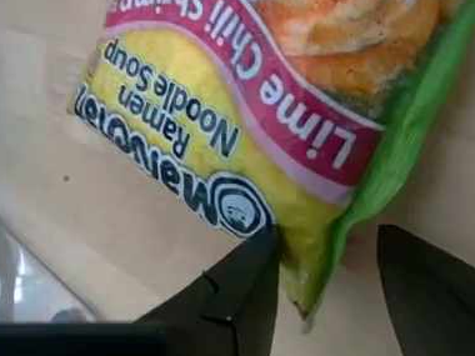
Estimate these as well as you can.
Question: Let me know the depth of the ramen noodle packet seen at <263, 83>. Roughly is fine.
Answer: It's roughly 96 mm from the lens.

Question: teleop check: sideways distance from claw to the ramen noodle packet seen at <263, 83>? Roughly is fine.
Answer: It comes to 17 mm to the left.

Question: how far up or down should you move the gripper, in its own frame, to line up on the ramen noodle packet seen at <263, 83>? Roughly is fine.
Answer: The ramen noodle packet seen at <263, 83> is 41 mm up.

